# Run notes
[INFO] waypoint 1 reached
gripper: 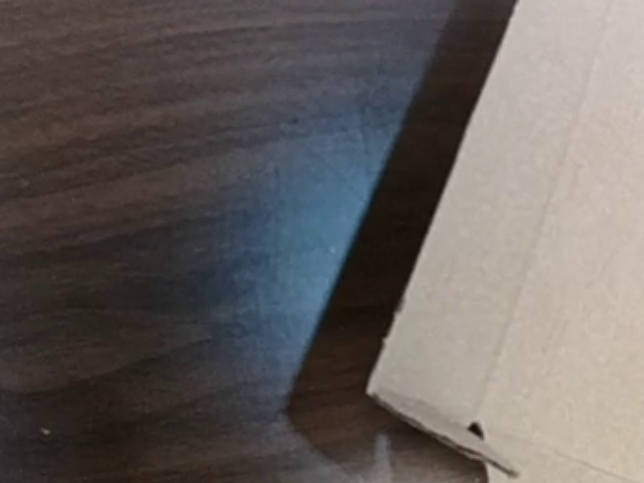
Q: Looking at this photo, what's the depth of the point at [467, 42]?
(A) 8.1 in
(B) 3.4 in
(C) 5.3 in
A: A
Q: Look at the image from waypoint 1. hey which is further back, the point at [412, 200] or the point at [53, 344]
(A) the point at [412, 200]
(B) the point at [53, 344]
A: A
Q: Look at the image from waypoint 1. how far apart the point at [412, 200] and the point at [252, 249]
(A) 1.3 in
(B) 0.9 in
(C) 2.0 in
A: C
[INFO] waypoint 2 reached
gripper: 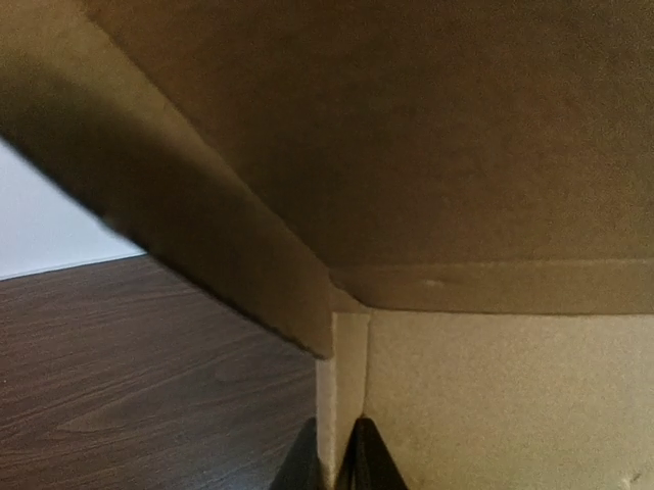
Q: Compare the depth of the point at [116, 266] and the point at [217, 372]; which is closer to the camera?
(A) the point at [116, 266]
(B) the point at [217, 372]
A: B
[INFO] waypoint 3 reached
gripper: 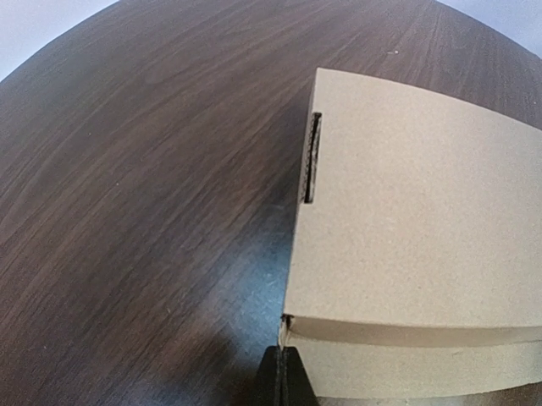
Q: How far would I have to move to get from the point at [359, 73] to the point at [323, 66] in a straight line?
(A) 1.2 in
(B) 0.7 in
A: A
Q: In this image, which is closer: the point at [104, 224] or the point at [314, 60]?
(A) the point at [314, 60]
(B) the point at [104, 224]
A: B
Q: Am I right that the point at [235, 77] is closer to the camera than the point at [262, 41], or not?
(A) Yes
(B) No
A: A
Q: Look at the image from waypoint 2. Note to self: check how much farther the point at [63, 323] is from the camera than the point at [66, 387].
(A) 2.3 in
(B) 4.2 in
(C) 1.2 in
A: A
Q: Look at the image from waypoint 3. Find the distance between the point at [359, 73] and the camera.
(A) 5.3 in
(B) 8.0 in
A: B
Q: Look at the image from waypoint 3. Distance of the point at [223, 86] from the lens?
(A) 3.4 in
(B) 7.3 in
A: B
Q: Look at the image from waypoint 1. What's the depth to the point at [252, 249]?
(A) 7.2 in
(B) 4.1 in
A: A
